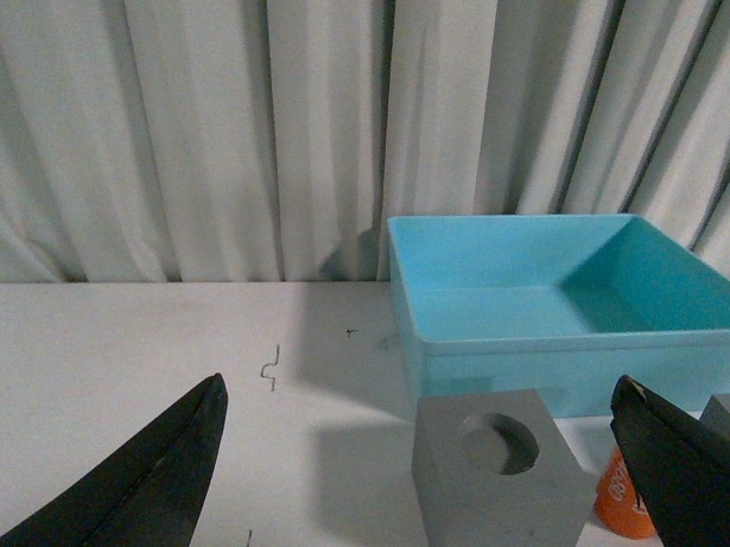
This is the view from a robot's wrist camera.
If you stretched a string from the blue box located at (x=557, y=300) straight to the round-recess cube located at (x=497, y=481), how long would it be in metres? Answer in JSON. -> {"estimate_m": 0.368}
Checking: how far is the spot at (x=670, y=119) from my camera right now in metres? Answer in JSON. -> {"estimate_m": 0.545}
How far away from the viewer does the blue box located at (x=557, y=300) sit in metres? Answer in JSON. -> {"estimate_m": 0.598}
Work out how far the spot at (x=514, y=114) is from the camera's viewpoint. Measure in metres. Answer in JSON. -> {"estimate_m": 0.534}
